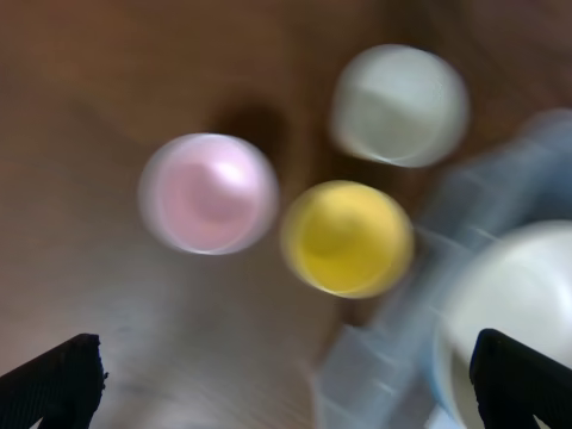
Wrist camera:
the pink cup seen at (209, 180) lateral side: Left.
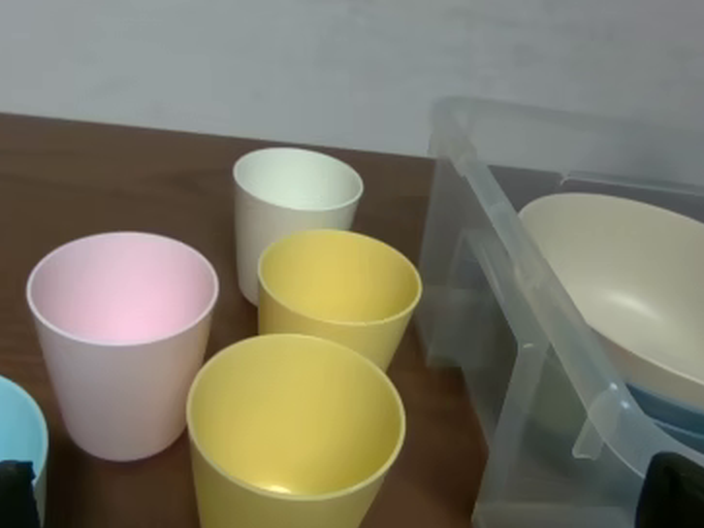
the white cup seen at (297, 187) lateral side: Left.
